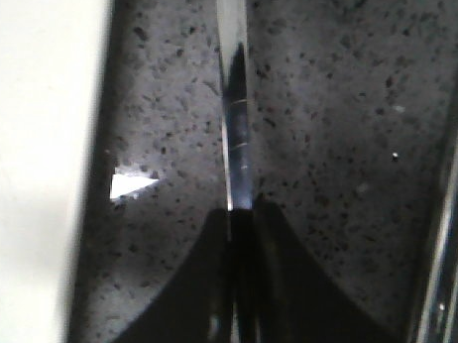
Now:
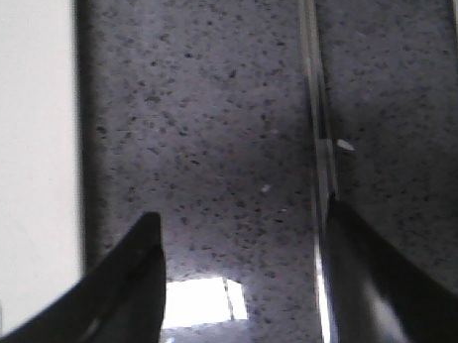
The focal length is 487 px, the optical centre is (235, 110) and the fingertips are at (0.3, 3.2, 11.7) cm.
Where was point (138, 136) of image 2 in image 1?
[193, 58]
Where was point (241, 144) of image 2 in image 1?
[344, 114]
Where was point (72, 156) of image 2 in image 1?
[93, 66]
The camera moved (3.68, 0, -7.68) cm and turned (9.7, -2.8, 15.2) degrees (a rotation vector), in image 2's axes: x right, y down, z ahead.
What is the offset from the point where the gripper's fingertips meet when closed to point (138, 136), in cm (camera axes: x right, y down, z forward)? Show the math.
Match in image 1: (193, 58)
Lens distortion: small
With the camera's turn undone = (193, 58) rotated by (-9.7, 2.8, -15.2) degrees = (216, 149)
Parallax in x = 216 - 138 = 78 px
Pixels from centre = 216 - 235 = -19 px
Depth = (focal length * move right - pixels from centre * move ahead) / parallax = (487 * 3.68 - (-19) * (-7.68)) / 78 = (1792.16 - 145.92) / 78 = 1646.24 / 78 = 21.1 cm
Right of the camera = (x - centre x) * depth / focal length = (138 - 235) * 21.1 / 487 = -4.2 cm
Down from the camera = (y - centre y) * depth / focal length = (136 - 110) * 21.1 / 487 = 1.1 cm
Offset = (right, down, depth) - fingertips = (-4.2, 1.1, 21.1) - (0.3, 3.2, 11.7) = (-4.5, -2.1, 9.4) cm
Would closing now pinch that exact spot? no
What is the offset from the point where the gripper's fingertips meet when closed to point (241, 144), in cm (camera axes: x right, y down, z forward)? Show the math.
Match in image 1: (344, 114)
Lens distortion: small
With the camera's turn undone = (344, 114) rotated by (-9.7, 2.8, -15.2) degrees = (379, 164)
Parallax in x = 379 - 241 = 138 px
Pixels from centre = 379 - 235 = 144 px
Depth = (focal length * move right - pixels from centre * move ahead) / parallax = (487 * 3.68 - 144 * (-7.68)) / 138 = (1792.16 - (-1105.92)) / 138 = 2898.08 / 138 = 21.0 cm
Right of the camera = (x - centre x) * depth / focal length = (241 - 235) * 21.0 / 487 = 0.3 cm
Down from the camera = (y - centre y) * depth / focal length = (144 - 110) * 21.0 / 487 = 1.5 cm
Offset = (right, down, depth) - fingertips = (0.3, 1.5, 21.0) - (0.3, 3.2, 11.7) = (0.0, -1.7, 9.3) cm
Would closing now pinch that exact spot? no
